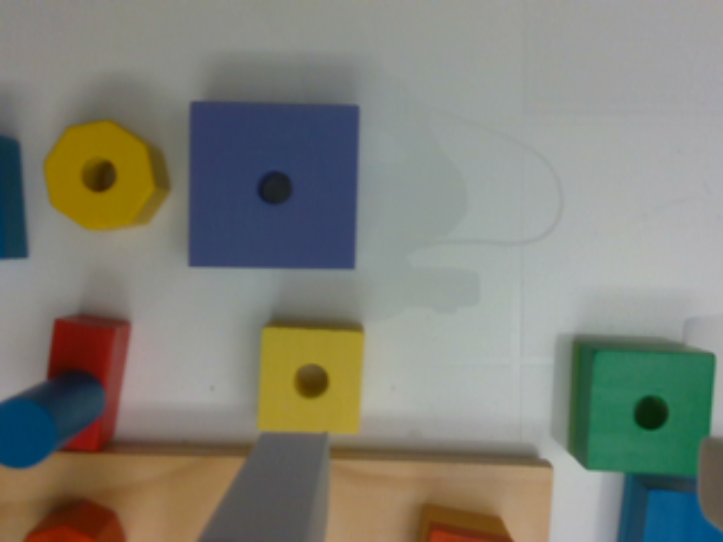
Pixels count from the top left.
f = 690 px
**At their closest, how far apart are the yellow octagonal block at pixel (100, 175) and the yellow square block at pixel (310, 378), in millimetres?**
78mm.

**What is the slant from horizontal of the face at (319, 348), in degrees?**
3 deg.

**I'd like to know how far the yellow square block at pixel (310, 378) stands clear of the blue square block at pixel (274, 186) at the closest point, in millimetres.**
28mm.

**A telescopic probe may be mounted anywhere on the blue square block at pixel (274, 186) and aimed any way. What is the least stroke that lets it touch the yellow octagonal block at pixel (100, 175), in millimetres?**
16mm.

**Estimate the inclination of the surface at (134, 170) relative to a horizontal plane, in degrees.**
2 deg.

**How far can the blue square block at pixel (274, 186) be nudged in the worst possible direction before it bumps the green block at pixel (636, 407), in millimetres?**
120mm.

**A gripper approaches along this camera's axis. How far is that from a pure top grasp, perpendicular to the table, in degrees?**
3 deg.

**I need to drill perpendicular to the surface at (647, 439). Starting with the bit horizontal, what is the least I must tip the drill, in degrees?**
89 deg.

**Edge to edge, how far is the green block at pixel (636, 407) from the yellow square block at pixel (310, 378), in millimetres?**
109mm.

